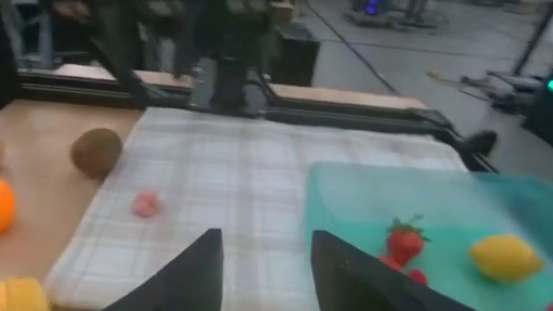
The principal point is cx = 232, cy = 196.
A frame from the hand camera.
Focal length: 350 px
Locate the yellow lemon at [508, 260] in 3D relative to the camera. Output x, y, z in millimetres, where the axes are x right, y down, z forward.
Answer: [249, 61, 312]
